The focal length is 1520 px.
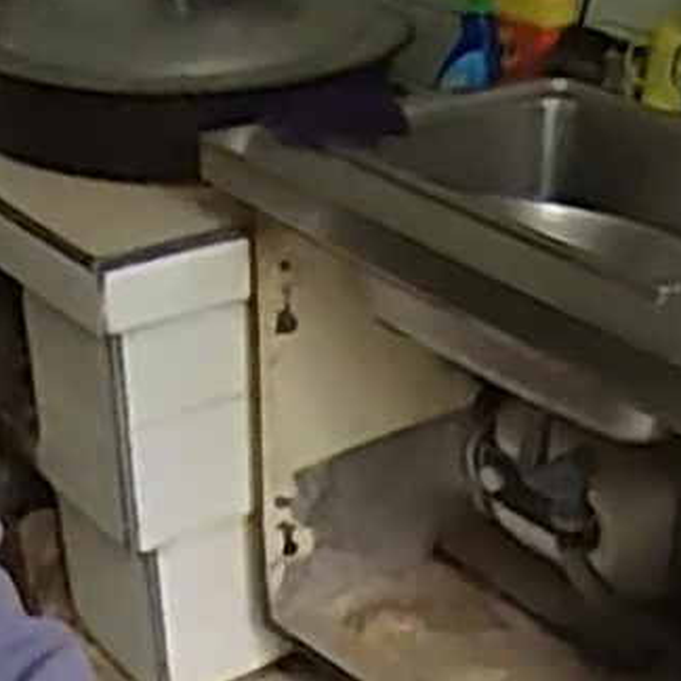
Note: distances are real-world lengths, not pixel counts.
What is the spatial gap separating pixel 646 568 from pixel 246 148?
69.8 cm

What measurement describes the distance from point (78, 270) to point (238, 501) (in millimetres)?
367

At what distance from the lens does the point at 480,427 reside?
201.1 cm

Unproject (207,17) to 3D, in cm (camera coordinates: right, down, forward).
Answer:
(-17.3, -42.7, 210.7)

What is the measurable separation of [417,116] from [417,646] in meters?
0.68

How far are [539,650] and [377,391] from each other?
0.39 metres

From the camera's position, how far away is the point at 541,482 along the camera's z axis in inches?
76.19

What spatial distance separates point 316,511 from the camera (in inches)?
79.83

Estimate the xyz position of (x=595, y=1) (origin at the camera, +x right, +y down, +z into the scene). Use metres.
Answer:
(0.331, -0.436, 1.980)

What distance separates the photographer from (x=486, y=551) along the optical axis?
7.014 ft

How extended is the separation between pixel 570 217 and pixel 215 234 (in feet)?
1.40

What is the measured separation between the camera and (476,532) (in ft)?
7.07

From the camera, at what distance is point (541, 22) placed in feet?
6.72

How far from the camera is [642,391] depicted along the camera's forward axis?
1242 mm

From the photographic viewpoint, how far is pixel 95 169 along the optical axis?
1.93 metres

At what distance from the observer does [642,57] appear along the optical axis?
1.83 metres

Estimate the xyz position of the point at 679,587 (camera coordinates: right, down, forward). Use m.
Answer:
(0.419, 0.304, 1.828)

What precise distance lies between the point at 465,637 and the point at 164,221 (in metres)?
0.65
